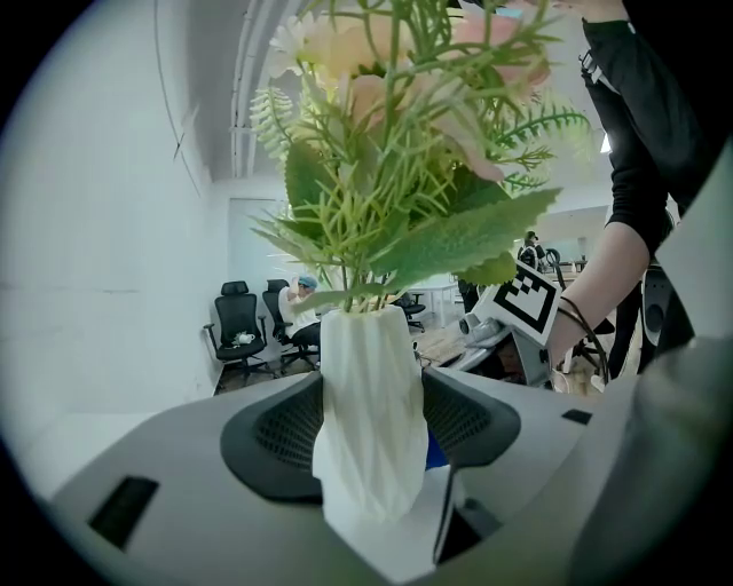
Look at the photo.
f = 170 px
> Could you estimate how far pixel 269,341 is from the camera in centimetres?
206 cm.
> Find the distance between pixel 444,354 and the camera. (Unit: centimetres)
197 cm.
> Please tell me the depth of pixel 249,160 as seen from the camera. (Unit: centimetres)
161 cm.
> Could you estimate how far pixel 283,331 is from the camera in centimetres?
185 cm.
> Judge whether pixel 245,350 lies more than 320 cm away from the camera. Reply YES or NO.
NO.
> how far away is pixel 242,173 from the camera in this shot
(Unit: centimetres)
182 cm.
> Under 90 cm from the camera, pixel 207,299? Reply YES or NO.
NO.
